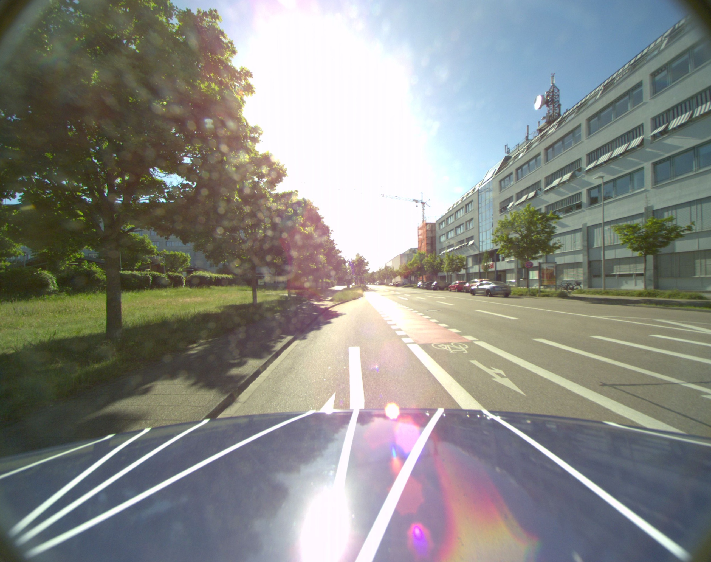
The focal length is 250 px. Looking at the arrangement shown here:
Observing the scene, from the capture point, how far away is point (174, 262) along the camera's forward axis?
3282 cm

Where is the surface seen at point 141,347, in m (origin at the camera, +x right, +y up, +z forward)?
(-5.15, -1.53, 5.99)

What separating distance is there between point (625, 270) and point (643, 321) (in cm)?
1897

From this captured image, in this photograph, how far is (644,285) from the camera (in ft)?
56.6

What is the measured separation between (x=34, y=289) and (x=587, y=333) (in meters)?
30.0

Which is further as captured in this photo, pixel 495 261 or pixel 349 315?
pixel 495 261

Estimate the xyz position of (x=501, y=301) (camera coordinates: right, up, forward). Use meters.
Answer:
(10.23, -1.25, 17.69)

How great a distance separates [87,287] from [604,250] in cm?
4145

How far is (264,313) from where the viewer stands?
12.6m

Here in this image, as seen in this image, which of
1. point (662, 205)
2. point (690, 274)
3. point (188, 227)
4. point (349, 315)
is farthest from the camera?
point (662, 205)

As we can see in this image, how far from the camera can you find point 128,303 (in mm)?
17511

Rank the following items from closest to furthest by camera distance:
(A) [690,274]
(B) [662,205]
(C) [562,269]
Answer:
(A) [690,274] → (B) [662,205] → (C) [562,269]

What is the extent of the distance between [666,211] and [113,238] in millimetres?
32070

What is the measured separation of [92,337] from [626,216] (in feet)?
115

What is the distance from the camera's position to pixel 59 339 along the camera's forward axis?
704cm

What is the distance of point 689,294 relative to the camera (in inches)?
587

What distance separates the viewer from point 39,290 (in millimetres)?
16896

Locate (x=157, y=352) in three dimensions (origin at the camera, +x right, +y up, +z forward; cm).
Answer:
(-447, -153, 558)

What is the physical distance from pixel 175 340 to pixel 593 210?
34369 mm

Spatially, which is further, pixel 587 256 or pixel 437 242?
pixel 437 242

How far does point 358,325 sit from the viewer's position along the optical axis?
32.2ft

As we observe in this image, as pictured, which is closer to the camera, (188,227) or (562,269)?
(188,227)

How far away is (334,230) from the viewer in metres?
22.9
